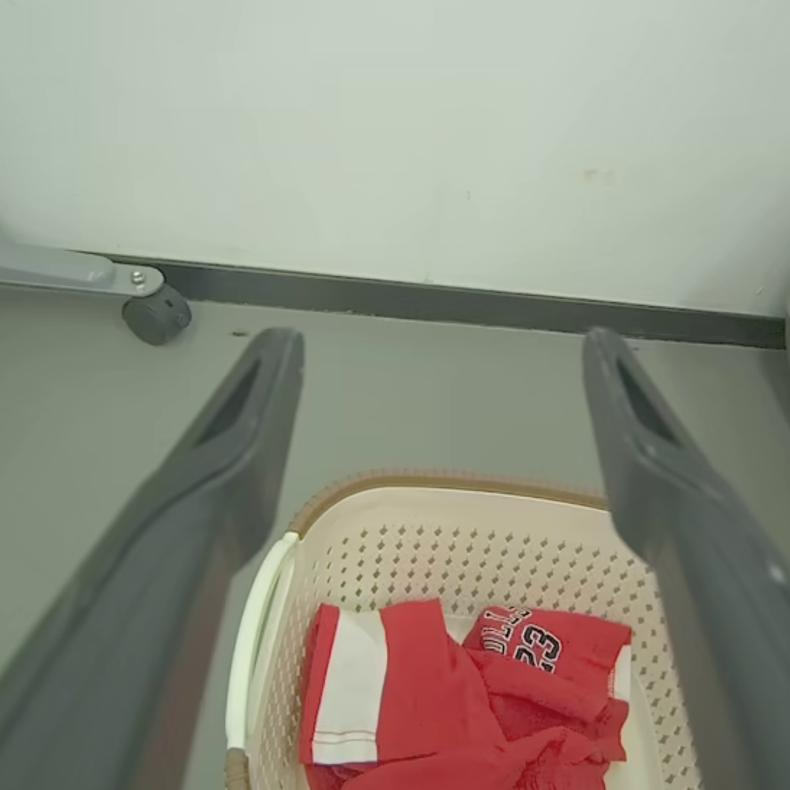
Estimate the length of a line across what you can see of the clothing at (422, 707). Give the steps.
Physical span: about 21.9 cm
Edge pixels: (302, 707), (626, 707)
Apparent span = 626 - 302 = 324 px
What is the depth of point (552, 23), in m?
0.59
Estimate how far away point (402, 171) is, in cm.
66.8
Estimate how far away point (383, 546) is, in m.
0.47
